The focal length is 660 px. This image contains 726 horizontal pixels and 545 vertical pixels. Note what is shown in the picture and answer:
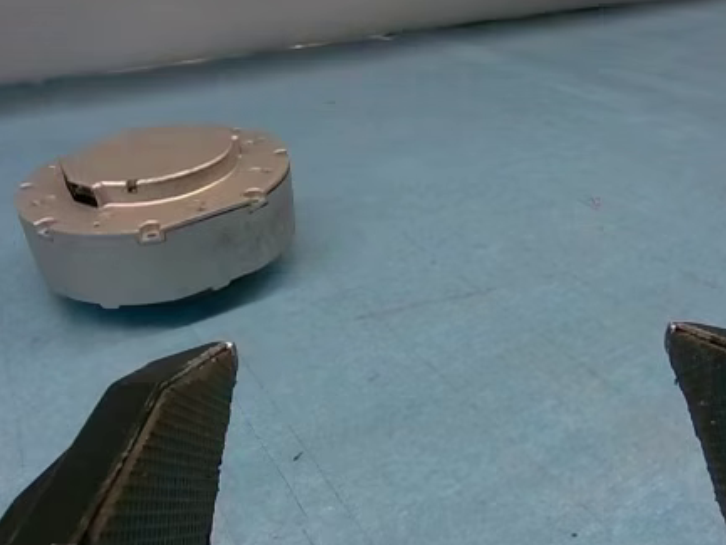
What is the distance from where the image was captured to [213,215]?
22.1cm

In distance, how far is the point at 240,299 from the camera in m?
0.237

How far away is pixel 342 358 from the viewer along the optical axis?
20.9cm

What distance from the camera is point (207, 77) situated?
461 millimetres

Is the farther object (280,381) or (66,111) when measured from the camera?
(66,111)

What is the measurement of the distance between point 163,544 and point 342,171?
0.850 ft

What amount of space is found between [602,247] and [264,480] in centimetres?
16.3

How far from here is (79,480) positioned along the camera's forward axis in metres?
0.068

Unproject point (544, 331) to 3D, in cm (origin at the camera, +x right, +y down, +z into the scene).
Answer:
(6.0, 1.9, 21.8)

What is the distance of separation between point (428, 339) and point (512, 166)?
14.4cm

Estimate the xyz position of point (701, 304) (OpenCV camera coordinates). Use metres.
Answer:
(0.119, 0.011, 0.228)

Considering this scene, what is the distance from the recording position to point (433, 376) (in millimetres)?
201

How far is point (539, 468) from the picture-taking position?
0.171 m

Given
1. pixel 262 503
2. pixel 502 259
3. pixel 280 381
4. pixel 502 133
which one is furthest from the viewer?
pixel 502 133

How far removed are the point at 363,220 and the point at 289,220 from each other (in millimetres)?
42

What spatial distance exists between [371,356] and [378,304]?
0.091 ft

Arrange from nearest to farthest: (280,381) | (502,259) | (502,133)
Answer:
(280,381) → (502,259) → (502,133)

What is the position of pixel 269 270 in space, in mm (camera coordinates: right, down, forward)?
(-35, -1, 252)

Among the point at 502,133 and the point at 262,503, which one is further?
the point at 502,133

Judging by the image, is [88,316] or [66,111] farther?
[66,111]

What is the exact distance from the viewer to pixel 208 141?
0.819ft

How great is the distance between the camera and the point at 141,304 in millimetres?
225

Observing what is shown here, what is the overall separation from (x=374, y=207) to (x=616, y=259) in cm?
10.3
